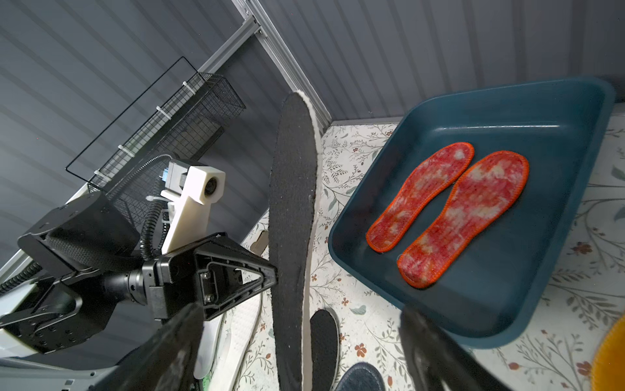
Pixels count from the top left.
<question>How far ahead of the fingertips is the insole near column 487, row 189, measured along the gripper's pointing direction? (in cm)</question>
<answer>22.5 cm</answer>
<question>For the next grasp on the insole near column 487, row 189, shift left or shift right?</question>
<answer>right</answer>
